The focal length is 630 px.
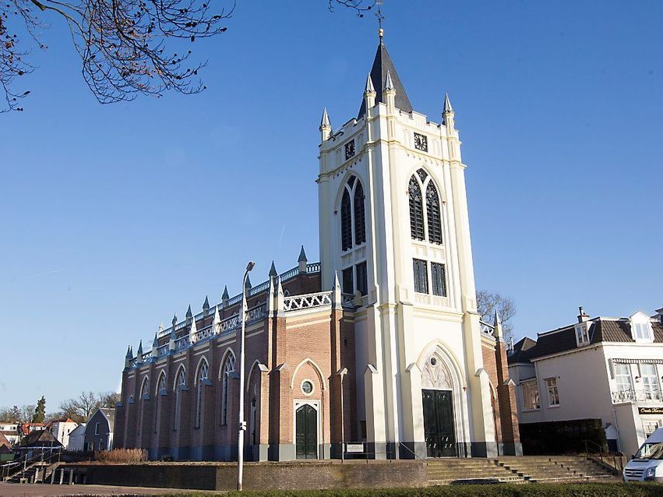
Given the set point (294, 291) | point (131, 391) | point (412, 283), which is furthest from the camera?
point (131, 391)

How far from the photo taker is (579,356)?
39.2 m

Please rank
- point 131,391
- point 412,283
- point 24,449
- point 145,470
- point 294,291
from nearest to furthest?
point 145,470
point 412,283
point 294,291
point 131,391
point 24,449

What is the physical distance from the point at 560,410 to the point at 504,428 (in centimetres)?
700

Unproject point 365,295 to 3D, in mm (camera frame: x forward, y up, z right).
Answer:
(35005, -2613, 1854)

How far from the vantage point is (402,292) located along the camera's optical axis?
3335 cm

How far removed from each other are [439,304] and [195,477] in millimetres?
16771

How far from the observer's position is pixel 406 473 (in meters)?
24.7

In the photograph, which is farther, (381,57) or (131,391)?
(131,391)

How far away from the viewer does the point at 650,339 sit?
127 feet

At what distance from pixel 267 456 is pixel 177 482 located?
18.5 feet

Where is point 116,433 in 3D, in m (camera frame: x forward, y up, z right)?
(52.36, -15.45, -17.95)

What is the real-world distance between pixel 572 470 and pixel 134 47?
2845 cm

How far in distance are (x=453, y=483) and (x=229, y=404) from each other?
46.5 ft

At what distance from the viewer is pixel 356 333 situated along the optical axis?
1350 inches

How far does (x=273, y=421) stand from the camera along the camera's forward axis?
3021 cm

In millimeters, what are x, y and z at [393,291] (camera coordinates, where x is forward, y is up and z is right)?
(33435, -2288, 3295)

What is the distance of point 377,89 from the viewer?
39.3 m

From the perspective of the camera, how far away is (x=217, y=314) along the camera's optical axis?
3960cm

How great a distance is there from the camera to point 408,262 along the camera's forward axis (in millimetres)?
34544

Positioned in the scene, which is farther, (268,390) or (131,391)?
(131,391)

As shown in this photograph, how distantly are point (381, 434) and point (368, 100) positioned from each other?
1896cm
